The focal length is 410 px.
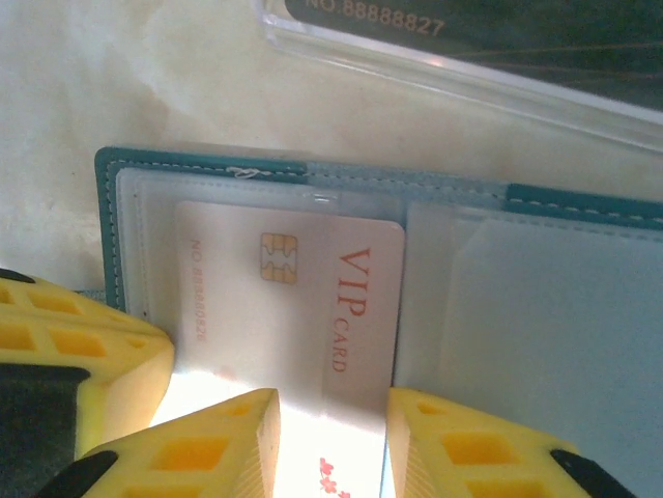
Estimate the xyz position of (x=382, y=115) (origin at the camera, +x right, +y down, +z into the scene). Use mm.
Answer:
(11, -29, 85)

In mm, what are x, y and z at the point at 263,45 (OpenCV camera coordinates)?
(-15, -45, 88)

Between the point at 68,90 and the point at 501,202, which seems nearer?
the point at 501,202

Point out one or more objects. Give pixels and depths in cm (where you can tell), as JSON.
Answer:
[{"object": "clear tray", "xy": [435, 78]}, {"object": "card holder", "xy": [107, 208], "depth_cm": 10.7}]

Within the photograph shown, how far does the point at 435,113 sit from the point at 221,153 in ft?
0.17

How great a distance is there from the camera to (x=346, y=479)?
103 mm

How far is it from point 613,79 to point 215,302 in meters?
0.09

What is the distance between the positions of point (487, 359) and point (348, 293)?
1.30 inches

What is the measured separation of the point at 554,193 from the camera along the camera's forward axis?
7.9 centimetres

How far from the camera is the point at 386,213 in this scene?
8.5 cm

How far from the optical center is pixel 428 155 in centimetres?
8.5

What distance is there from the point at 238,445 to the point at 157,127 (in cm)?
7.8

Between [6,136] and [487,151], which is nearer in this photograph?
[487,151]

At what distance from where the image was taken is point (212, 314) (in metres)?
0.10

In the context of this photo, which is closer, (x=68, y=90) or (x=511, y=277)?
(x=511, y=277)

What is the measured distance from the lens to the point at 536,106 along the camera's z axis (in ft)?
0.25

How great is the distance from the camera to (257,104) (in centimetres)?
9.3

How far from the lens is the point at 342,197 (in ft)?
0.29
